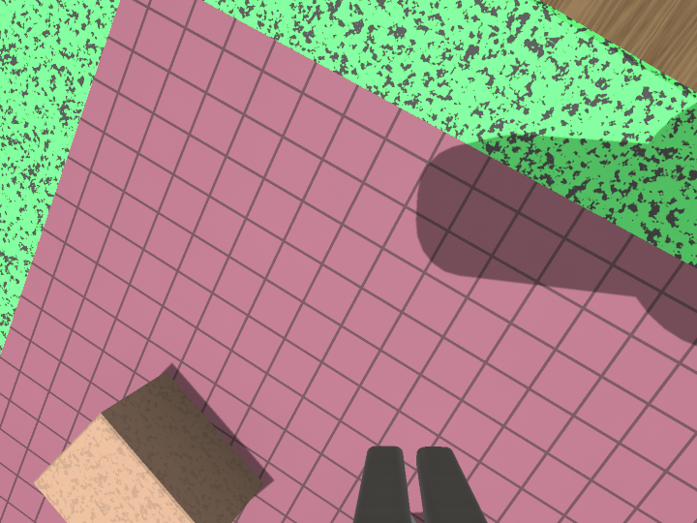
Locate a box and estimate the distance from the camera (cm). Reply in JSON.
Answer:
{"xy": [149, 465], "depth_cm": 24.5}

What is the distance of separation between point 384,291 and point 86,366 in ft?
0.479

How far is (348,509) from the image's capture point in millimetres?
272

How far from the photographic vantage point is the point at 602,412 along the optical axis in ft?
0.763

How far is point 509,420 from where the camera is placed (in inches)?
9.59

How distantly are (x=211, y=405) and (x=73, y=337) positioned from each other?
0.073 metres

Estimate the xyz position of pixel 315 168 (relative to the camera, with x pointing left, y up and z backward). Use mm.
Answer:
(12, 35, -247)

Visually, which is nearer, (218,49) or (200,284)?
(218,49)

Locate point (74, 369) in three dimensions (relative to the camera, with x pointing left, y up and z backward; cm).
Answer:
(12.5, -4.9, -30.2)

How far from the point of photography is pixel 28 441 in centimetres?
31.9

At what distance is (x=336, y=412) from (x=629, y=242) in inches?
4.99

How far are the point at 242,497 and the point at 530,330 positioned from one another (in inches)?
5.22

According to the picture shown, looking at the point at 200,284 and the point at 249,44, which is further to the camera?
the point at 200,284

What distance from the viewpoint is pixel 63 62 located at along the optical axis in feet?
0.892

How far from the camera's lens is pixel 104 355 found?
0.295 metres

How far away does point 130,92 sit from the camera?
265 millimetres

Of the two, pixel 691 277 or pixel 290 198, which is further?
pixel 290 198

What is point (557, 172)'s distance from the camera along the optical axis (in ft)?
0.728
